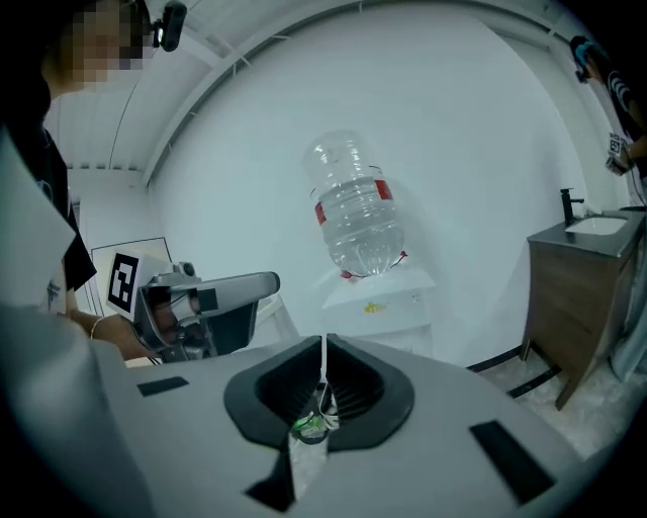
- Between the surface at (253, 175) and the surface at (384, 318), which is nearer the lens?
= surface at (384, 318)
- So how far is the surface at (385, 265) from the surface at (397, 254) (m)? Number only.
= 0.049
- how far is it the dispenser @ (379, 305) to the surface at (382, 269)
Report lengths in m. Number only.
= 0.111
